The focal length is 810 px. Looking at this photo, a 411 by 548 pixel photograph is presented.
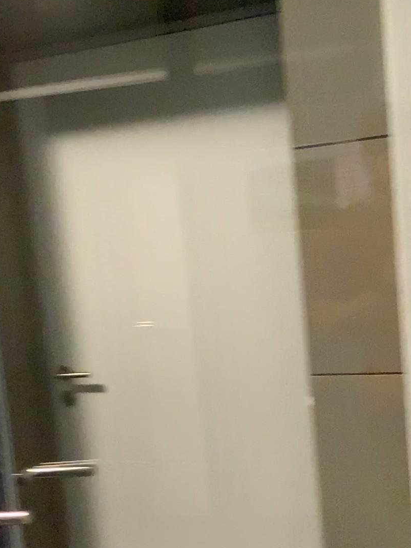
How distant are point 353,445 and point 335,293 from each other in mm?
344

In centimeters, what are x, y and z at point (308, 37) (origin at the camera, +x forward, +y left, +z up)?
(177, -22, 50)

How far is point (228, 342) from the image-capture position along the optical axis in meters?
2.42

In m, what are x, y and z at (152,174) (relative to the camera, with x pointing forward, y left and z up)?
(2.46, 0.16, 0.30)

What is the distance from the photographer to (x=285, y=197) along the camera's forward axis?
233 centimetres

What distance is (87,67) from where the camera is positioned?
2510 millimetres

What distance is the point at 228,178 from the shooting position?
2.38 m

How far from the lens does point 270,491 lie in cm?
241

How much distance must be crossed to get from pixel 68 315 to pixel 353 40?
1295 millimetres

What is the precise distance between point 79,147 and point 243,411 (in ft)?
3.12

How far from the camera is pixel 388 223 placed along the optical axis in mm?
1726

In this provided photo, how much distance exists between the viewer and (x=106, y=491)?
2.61 meters

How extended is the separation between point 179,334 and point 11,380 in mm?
585

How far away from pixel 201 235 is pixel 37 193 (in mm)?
569

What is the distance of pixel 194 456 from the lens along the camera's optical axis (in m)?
2.49

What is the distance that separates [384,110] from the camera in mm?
1413

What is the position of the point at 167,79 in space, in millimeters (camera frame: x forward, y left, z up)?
(2418, 111, 566)
